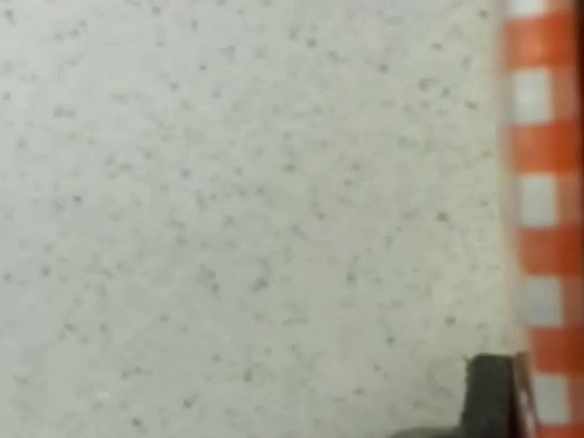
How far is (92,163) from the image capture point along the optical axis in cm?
20.3

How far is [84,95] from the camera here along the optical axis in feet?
0.663

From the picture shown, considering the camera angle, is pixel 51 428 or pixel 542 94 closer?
pixel 542 94

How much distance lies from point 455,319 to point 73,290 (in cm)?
8.4

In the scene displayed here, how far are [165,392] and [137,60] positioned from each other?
0.238 feet

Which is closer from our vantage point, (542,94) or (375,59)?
(542,94)

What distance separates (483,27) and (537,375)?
105 millimetres

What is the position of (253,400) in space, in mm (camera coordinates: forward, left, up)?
(206, 9, -41)

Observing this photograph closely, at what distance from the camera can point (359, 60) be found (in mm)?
197

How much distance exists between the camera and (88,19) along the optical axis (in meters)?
0.201

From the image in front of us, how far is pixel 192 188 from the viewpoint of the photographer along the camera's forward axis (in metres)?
0.202

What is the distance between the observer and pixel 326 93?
19.8 centimetres

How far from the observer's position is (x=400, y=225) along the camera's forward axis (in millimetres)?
200

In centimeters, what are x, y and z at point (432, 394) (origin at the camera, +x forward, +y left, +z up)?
(20.3, -3.1, -3.9)

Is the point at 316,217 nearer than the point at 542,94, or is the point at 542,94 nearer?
the point at 542,94

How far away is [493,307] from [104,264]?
8.5 centimetres

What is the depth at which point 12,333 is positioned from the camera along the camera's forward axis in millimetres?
209

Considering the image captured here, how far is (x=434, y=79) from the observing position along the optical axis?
196 mm

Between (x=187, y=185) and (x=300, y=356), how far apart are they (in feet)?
0.146

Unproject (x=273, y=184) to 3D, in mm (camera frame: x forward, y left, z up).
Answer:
(201, 4, 7)

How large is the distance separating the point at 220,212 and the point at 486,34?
0.067m
